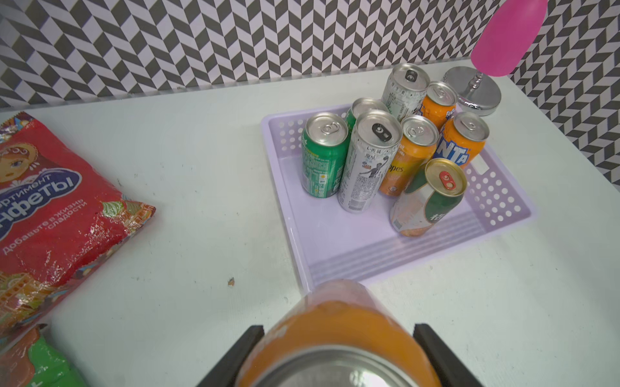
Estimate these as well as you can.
Report the depth value at the surface at (x=149, y=100). [inches] Round it.
=> 16 inches.
Please compare the surface at (x=181, y=179) and the surface at (x=142, y=262) and say which is nearer to the camera.
=> The surface at (x=142, y=262).
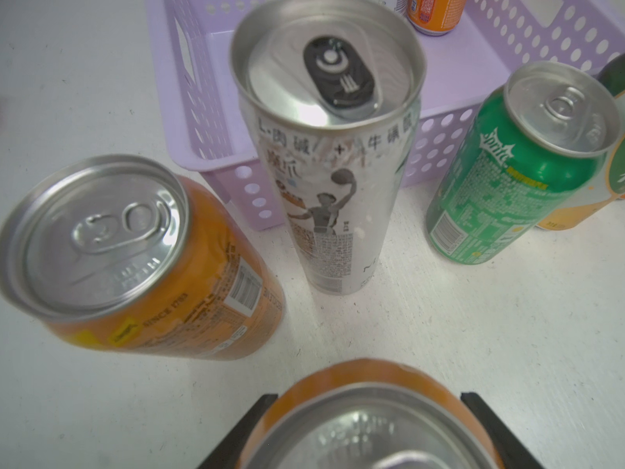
Report the depth value at the surface at (x=568, y=386). [inches] Round it.
=> 6 inches.
Please compare the surface at (x=399, y=346) and the surface at (x=420, y=222) and say which is nearer to the camera.
=> The surface at (x=399, y=346).
